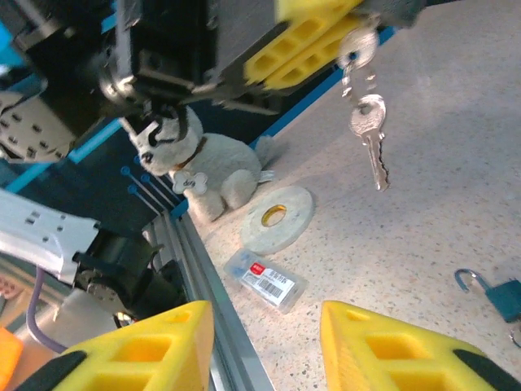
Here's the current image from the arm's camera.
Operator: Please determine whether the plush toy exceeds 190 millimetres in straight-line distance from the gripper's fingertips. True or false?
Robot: True.
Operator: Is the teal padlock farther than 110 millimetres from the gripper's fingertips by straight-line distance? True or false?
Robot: True.
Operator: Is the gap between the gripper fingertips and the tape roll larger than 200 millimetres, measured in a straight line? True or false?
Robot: True.
